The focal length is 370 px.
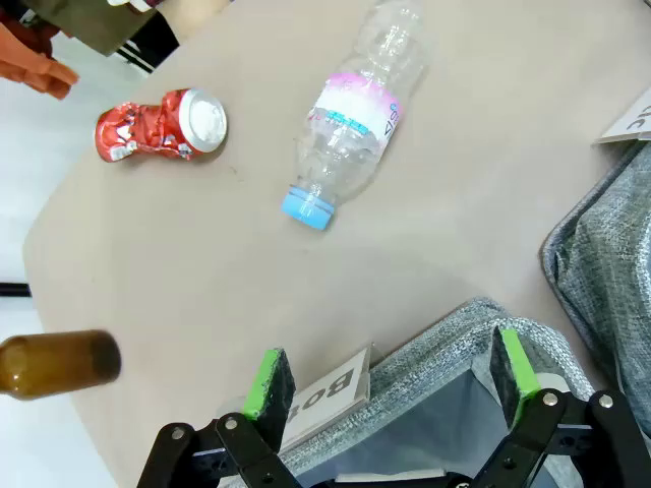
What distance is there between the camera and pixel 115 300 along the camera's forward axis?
0.845 feet

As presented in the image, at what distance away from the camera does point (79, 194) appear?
0.272 meters

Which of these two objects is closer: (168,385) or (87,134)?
(168,385)

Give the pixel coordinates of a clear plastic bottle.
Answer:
[351,122]

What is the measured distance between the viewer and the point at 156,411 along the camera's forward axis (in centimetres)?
24.3

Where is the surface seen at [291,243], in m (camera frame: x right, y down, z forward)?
(-0.018, -0.006, 0.258)

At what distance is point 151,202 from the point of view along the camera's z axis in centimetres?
26.7

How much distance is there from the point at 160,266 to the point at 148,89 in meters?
0.162

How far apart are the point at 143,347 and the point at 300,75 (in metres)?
0.246

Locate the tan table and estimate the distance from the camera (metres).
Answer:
(204, 264), 0.258 metres

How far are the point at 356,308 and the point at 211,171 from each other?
0.484ft

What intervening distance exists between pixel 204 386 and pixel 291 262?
109 millimetres

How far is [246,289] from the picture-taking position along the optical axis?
0.254 meters

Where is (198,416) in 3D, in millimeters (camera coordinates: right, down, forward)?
(-86, 119, 240)

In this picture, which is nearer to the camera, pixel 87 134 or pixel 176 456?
pixel 176 456

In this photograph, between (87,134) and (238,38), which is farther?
(87,134)

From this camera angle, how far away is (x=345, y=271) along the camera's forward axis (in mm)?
253

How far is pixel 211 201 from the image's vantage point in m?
0.264

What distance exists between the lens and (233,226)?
0.855 feet
